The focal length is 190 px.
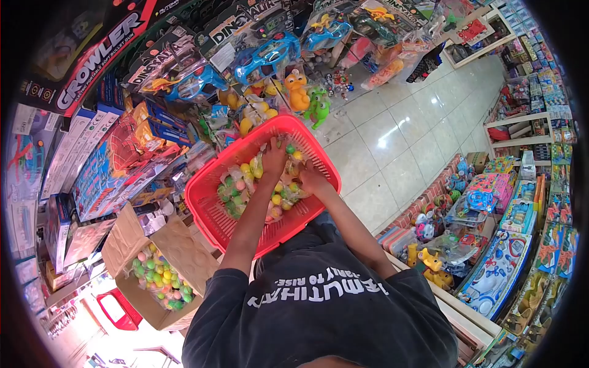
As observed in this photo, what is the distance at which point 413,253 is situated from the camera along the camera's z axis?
1.091 metres

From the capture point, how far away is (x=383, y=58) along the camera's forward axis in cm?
93.7

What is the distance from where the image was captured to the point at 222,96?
0.645 meters

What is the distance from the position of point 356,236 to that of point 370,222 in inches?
48.51

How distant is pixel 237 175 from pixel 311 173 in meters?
0.261

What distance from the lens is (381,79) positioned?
902 millimetres

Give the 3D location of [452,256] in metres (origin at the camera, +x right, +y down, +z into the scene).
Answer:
(0.872, 0.400, 0.720)

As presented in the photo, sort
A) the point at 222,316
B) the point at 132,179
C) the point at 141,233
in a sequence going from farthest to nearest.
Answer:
1. the point at 141,233
2. the point at 132,179
3. the point at 222,316

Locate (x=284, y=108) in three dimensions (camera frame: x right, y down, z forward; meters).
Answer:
(-0.046, -0.310, 0.725)

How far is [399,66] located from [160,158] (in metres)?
1.183

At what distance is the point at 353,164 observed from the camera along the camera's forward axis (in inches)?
55.41

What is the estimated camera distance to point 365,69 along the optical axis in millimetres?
1318

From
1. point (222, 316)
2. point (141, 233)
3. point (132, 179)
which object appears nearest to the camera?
point (222, 316)

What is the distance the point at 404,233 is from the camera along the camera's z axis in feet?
3.968

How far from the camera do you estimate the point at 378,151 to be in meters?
1.430

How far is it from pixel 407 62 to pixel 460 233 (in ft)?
5.428

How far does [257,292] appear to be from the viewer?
0.899 ft

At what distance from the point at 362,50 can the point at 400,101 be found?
879 millimetres

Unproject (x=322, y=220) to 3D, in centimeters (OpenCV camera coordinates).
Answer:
(9.1, 12.2, 63.4)

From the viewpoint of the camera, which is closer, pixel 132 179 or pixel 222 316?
pixel 222 316

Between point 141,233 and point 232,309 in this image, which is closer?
point 232,309

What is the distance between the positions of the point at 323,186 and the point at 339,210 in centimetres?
7.8
